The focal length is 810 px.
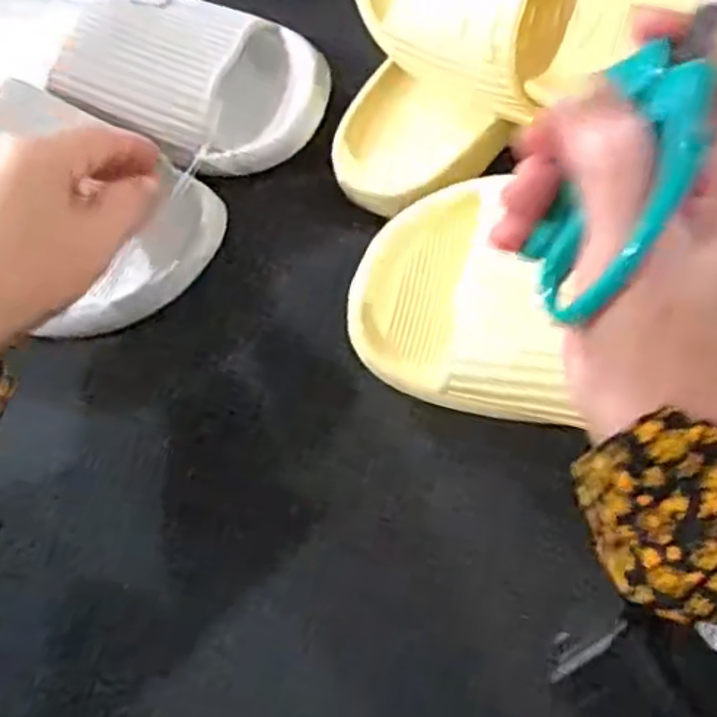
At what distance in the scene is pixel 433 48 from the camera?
40.0 cm

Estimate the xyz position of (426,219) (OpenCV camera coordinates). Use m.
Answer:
(0.031, -0.063, 0.357)

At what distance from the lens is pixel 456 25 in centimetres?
39.3

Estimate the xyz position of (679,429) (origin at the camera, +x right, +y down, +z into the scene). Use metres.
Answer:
(0.091, 0.020, 0.224)

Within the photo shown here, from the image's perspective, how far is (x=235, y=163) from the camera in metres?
0.43

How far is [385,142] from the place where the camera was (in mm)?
415

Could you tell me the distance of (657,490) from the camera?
23.1 cm

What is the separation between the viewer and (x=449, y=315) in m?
0.34

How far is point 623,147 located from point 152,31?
30.5 centimetres

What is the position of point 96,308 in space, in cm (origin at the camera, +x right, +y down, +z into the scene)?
(-11.8, -2.6, 39.8)

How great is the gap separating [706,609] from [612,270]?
0.323ft

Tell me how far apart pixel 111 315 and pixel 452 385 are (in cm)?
16.8

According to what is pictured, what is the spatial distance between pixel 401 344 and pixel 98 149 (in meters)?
0.15

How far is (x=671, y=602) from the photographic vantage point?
0.24 metres

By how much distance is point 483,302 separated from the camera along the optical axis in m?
0.33

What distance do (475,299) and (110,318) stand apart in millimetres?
175

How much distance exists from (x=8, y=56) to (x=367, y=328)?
12.28 inches

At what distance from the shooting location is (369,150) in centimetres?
41.6
